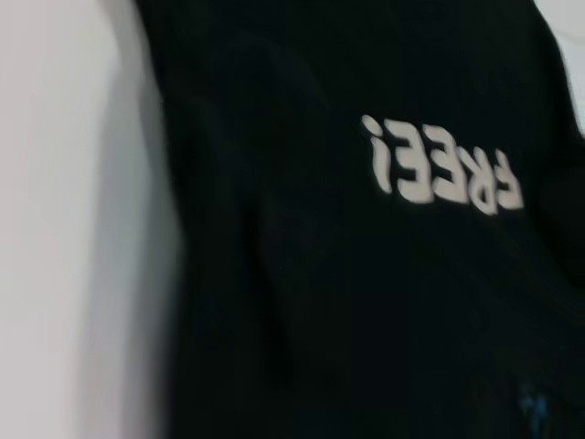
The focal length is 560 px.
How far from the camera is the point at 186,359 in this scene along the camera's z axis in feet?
0.670

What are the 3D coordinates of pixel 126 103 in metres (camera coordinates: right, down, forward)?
(-0.065, -0.049, 0.230)

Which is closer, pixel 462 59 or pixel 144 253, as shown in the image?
pixel 144 253

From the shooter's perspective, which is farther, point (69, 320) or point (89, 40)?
point (89, 40)

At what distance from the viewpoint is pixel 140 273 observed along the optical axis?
207mm

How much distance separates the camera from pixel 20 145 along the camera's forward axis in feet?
0.639

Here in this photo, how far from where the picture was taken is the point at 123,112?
8.94 inches

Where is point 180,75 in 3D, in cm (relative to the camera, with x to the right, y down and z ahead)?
(-4.7, -6.6, 24.9)

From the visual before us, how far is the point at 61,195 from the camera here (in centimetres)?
19.8

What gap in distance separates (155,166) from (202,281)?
0.052 m

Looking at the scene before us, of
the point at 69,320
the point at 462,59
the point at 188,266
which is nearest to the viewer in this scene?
the point at 69,320

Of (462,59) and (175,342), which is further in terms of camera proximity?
(462,59)

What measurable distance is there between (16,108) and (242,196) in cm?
9.0

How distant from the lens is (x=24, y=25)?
212mm

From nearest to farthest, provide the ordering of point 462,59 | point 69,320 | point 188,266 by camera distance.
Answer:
point 69,320 → point 188,266 → point 462,59

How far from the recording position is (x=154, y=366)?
0.653 ft

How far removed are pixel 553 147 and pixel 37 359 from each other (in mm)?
453

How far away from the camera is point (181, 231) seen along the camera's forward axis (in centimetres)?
22.6

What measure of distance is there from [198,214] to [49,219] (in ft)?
0.186

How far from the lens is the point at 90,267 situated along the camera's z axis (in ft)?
0.643

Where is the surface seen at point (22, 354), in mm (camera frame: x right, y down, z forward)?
(-81, 40, 173)

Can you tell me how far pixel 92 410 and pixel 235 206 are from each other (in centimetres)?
9.4

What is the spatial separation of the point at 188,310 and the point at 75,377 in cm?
4.7
